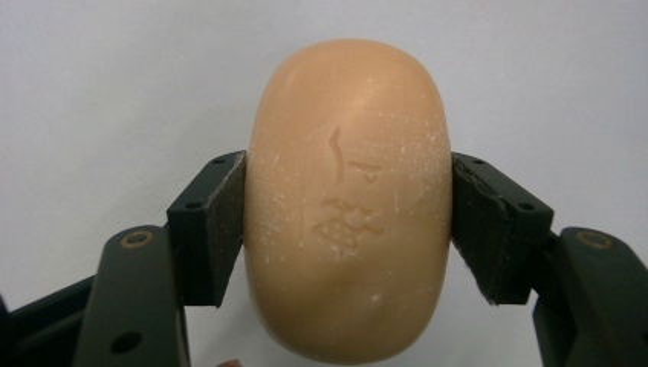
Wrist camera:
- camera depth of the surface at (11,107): 15 centimeters.
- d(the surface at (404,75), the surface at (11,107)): 17 centimeters.
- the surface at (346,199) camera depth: 8 centimeters.
